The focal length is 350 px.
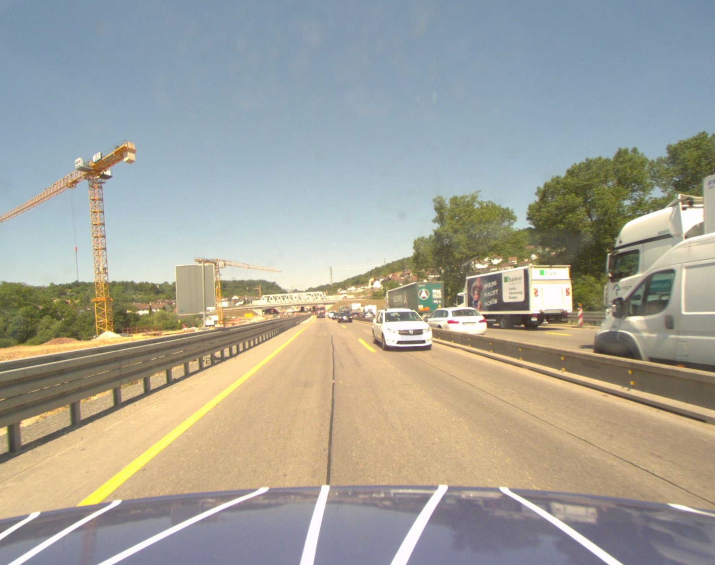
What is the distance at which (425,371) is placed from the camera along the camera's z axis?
8.87 meters

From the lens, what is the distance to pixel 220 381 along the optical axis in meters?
8.24

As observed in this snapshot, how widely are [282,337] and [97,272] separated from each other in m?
64.9

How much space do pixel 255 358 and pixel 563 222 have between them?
203 ft

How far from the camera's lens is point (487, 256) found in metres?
65.0

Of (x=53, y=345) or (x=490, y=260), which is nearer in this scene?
(x=53, y=345)

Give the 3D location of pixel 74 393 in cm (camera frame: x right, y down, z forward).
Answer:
(-413, 160, 458)

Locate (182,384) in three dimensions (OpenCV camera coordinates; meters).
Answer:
(-4.38, 2.53, 8.09)

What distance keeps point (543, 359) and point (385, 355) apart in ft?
17.3

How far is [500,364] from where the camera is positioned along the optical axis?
30.4ft

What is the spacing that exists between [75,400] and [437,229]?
66.0 m

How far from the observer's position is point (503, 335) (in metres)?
18.8

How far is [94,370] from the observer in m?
5.01

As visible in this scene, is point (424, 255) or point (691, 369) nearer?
point (691, 369)

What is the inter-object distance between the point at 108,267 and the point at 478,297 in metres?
72.4

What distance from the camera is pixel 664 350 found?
574cm

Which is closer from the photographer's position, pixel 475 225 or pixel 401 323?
pixel 401 323

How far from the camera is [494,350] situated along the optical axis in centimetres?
977

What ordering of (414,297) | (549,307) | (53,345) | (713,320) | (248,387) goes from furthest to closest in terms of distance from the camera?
1. (53,345)
2. (414,297)
3. (549,307)
4. (248,387)
5. (713,320)

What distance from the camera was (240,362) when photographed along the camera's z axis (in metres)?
11.4

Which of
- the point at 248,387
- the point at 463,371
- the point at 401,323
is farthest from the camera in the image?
the point at 401,323

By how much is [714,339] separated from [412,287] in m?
28.8

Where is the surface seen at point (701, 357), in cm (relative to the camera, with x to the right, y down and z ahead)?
(471, 106, 519)
